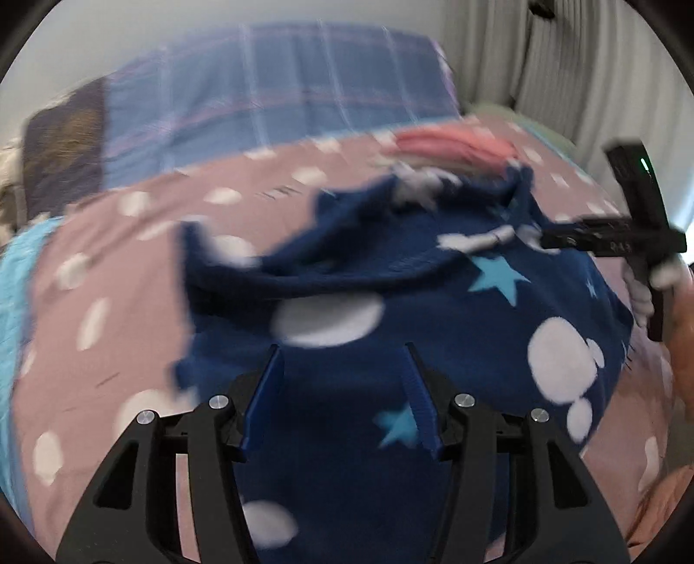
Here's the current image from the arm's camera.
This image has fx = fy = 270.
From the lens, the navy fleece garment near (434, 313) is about 0.155 meters away.
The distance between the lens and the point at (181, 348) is 0.190 meters.
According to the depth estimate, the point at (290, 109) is 0.724 meters from the camera.
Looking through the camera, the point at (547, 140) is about 0.695 meters away.
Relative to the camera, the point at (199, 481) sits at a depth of 0.041 meters.
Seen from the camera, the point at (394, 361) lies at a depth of 0.135 meters.
